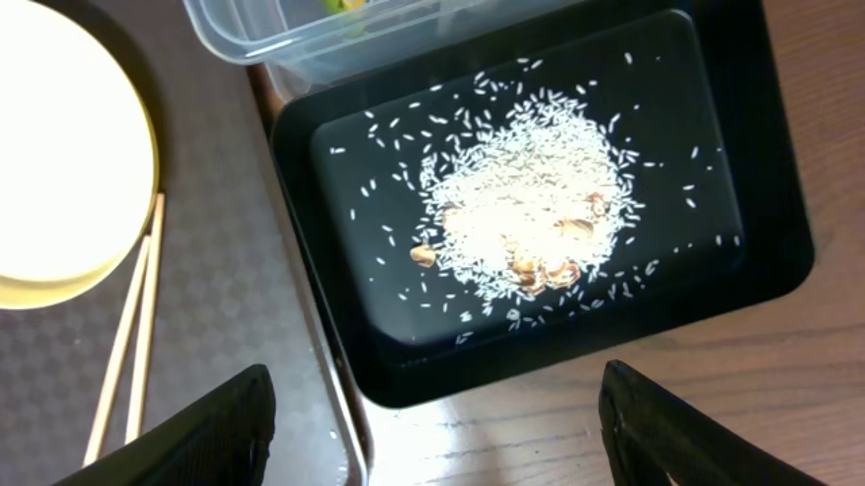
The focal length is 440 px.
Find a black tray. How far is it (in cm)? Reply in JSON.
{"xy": [698, 80], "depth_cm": 26.9}
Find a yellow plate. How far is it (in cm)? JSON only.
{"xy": [79, 141], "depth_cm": 27.5}
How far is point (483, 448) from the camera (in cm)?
30.6
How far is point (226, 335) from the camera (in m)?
0.294
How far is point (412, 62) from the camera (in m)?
0.249
